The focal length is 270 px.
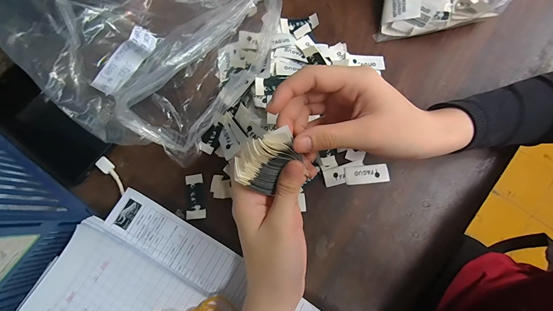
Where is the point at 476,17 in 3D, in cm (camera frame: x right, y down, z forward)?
(22.9, -15.8, 31.3)

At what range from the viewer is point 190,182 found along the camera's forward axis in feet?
0.976

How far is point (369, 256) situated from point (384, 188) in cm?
7.2

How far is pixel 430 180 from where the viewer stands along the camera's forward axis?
11.68 inches

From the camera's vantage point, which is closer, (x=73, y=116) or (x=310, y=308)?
(x=310, y=308)

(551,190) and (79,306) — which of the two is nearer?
(79,306)

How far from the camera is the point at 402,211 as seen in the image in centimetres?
29.0

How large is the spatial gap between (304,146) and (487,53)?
28.5 cm

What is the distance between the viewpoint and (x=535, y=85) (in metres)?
0.250

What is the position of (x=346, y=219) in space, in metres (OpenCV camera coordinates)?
(0.074, 0.067, 0.290)

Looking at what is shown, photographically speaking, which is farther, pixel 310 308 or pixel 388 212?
pixel 388 212

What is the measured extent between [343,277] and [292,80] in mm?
203

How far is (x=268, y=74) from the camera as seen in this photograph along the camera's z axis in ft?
0.970

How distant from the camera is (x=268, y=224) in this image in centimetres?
20.6

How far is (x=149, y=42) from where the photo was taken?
28.2 centimetres

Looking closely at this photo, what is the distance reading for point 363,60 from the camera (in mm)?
324

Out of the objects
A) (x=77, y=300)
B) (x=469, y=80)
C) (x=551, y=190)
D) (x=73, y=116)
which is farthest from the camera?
(x=551, y=190)

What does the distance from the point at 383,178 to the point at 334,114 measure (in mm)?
109

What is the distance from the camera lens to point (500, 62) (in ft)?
1.049

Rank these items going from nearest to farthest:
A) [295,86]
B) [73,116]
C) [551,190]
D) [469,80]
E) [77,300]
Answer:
[295,86]
[77,300]
[73,116]
[469,80]
[551,190]

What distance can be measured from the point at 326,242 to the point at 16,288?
283 millimetres

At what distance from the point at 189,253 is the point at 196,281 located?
26 mm

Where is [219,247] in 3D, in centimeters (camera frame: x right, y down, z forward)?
(-5.5, 8.9, 26.6)
